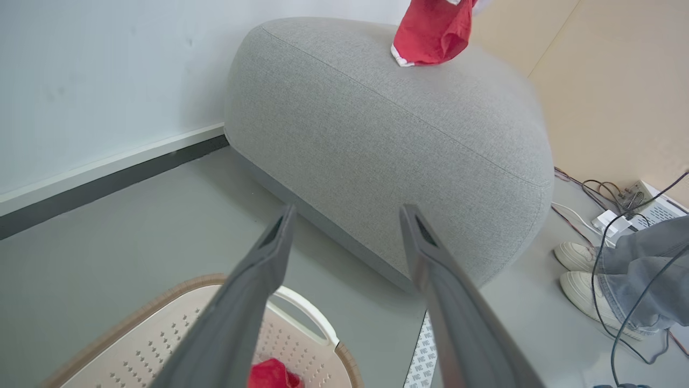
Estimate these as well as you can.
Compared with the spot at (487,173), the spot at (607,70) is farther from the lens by 0.688 m.
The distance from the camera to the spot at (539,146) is 0.398 m.
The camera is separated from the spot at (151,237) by 0.448 m.
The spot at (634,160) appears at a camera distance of 1.120 m.
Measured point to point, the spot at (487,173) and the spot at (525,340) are 0.431 m apart.
